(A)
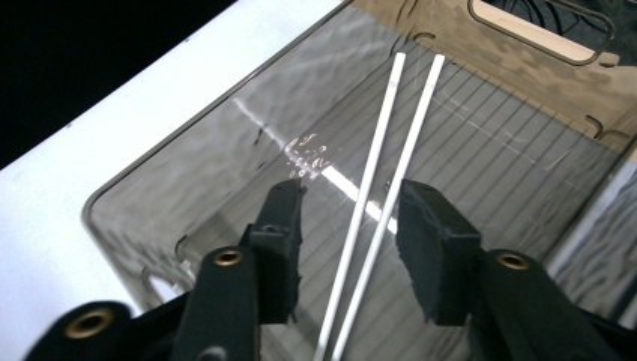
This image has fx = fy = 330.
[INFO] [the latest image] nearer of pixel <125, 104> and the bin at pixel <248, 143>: The bin at pixel <248, 143>.
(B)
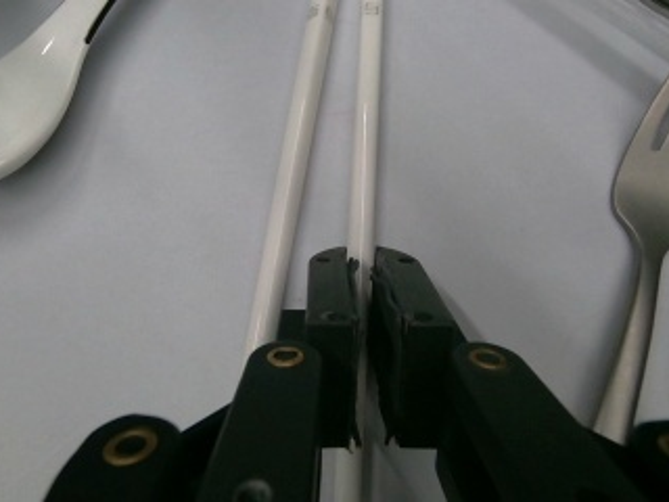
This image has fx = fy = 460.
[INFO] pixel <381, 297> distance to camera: 85 millimeters.
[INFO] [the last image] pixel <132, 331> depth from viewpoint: 113 millimeters.
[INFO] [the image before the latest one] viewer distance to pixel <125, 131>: 262 millimeters.
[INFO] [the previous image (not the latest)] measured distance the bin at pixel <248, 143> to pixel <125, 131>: 128 millimeters.
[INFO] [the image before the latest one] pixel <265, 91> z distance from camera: 184 millimeters.
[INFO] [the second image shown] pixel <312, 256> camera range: 104 millimeters.
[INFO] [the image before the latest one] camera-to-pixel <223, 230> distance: 214 millimeters.
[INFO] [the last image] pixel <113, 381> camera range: 108 millimeters.
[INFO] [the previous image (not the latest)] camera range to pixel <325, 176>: 220 millimeters.
